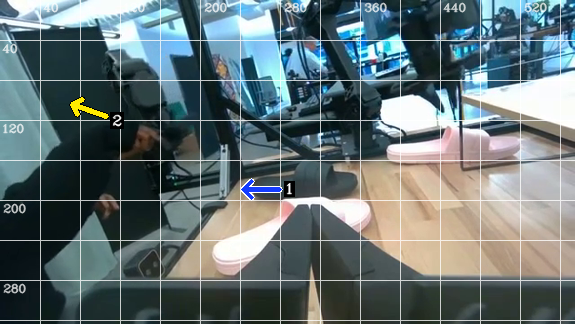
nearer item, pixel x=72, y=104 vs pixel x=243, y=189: Pixel x=243, y=189.
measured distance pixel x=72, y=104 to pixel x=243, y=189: 170cm.
